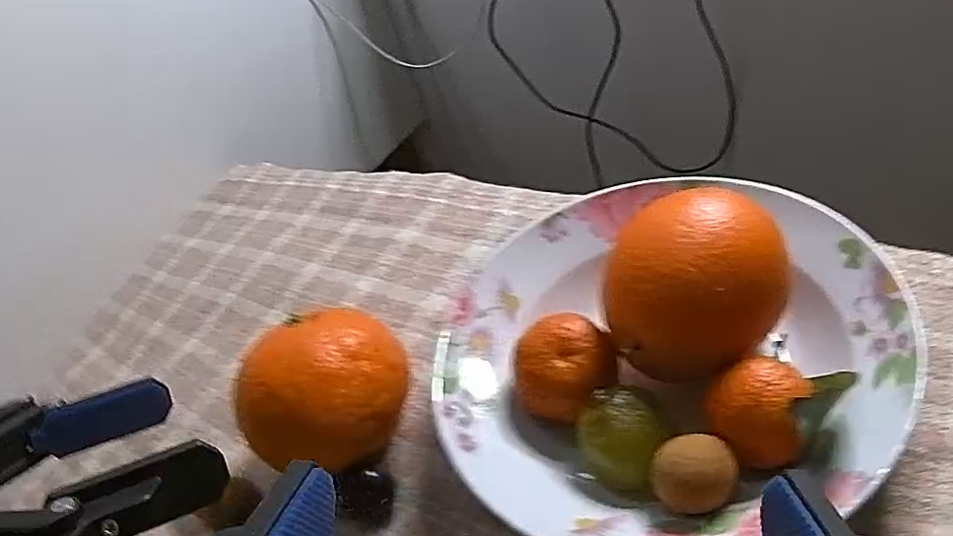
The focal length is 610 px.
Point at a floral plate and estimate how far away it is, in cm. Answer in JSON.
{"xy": [853, 315], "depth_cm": 21.0}
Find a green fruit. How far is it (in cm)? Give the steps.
Pixel: (624, 427)
Edges: (600, 482), (641, 389)
Size in pixels = √((641 - 600)² + (482 - 389)²) = 102 px
Real size ≈ 3.3 cm
Distance from the camera = focal length · real size / size in pixels = 610 · 3.3 / 102 = 19.7 cm
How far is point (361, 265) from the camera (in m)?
0.338
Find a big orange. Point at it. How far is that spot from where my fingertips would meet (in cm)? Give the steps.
Where the fingertips would meet: at (548, 476), depth ≈ 12.9 cm
Big orange: at (700, 267), depth ≈ 18.7 cm
Forward = object depth - fingertip depth = 18.7 - 12.9 = 5.8 cm
Right of the fingertips ≈ 4.8 cm
Down from the fingertips ≈ -4.9 cm
Straight-line distance = √(forward² + right² + down²) = √(5.8² + 4.8² + (-4.9)²) = 9.0 cm
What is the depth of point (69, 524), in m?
0.106
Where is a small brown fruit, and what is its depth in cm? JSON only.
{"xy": [695, 467], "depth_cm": 17.1}
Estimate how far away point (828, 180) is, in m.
0.545
